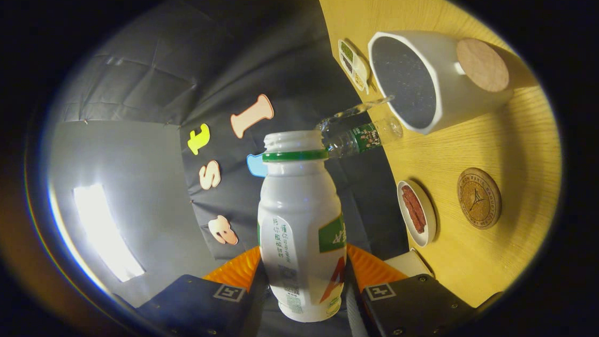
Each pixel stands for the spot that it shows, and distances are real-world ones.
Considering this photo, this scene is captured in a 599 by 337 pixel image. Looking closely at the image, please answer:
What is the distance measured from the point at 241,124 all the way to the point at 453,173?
94.9cm

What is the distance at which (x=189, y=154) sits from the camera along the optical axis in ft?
3.495

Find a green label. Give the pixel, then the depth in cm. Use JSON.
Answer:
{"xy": [362, 137], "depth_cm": 36.8}

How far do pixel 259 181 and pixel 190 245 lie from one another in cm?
91.5

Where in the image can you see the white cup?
(432,79)

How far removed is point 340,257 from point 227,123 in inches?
40.25

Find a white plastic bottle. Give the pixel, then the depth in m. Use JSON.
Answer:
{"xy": [301, 226], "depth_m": 0.081}

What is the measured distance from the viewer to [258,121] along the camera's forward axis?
2.837 ft

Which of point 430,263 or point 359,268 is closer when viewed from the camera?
point 359,268

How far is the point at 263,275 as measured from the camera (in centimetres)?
9.5

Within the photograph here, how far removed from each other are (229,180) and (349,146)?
0.788 meters

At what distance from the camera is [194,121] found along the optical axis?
1024 millimetres

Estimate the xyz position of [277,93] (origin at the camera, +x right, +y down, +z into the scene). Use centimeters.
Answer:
(-11.6, -43.9, 81.5)

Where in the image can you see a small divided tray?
(353, 63)

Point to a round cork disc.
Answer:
(482, 66)

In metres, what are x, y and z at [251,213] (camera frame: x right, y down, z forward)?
(-0.268, 0.280, 0.915)

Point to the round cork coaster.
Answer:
[479, 198]

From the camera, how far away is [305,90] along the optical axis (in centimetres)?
76.8

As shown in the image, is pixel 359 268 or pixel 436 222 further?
pixel 436 222

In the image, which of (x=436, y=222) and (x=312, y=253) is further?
(x=436, y=222)

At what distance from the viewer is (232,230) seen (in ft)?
3.192

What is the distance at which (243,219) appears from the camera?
0.937 meters

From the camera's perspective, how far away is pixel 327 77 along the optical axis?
0.723 metres
